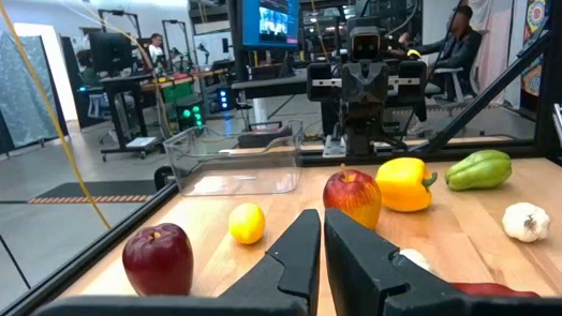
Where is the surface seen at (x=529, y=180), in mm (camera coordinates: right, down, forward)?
(426, 39, 579)

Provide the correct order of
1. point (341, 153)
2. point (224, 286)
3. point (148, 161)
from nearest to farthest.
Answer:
point (224, 286) → point (341, 153) → point (148, 161)

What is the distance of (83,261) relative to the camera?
1.490 ft

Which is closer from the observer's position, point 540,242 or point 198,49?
point 540,242

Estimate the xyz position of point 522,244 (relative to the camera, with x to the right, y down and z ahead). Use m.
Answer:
(0.291, 0.104, 0.403)

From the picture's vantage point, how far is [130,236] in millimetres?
541

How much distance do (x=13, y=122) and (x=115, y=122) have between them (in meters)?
1.78

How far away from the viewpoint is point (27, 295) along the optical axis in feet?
1.27

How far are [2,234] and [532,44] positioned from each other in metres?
3.38

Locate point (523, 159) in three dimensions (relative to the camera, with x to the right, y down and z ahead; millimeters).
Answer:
(485, 2, 676)

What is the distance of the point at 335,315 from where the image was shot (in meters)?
0.33

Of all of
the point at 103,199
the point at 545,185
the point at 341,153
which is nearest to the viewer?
the point at 545,185

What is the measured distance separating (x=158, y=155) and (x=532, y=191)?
4.35 meters

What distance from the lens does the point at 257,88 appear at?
1.40m

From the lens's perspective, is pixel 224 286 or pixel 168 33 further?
pixel 168 33

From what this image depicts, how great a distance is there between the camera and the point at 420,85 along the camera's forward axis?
0.56 metres

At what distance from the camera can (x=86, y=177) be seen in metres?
3.84

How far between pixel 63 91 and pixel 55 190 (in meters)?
2.50

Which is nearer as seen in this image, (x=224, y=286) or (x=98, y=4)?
(x=224, y=286)

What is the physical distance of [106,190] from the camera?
3.38m

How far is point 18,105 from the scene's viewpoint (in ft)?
16.72

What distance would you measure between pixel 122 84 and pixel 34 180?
1.45 m

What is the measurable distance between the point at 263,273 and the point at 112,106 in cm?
484.0
